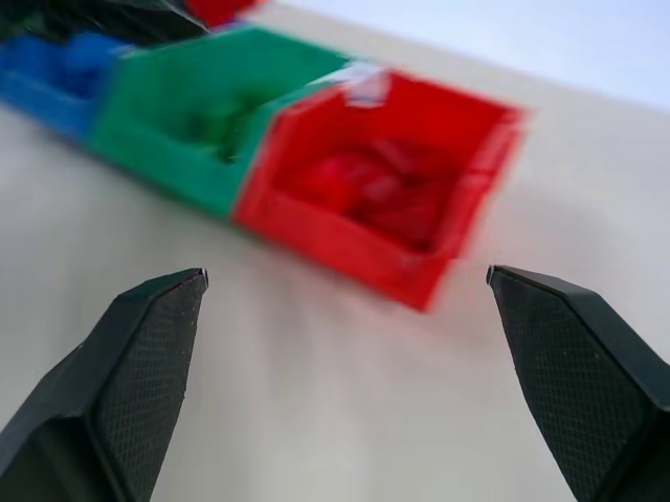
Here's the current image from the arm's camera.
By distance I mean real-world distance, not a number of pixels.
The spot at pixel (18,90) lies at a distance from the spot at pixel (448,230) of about 30.9 cm.
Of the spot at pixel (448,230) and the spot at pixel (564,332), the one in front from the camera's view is the spot at pixel (564,332).
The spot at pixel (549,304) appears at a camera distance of 7.7 cm.
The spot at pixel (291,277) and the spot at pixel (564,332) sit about 17.8 cm from each other.
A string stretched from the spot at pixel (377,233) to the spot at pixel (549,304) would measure 14.6 cm.
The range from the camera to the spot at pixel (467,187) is 20.1 cm.
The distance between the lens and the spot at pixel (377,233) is 22.1 cm.
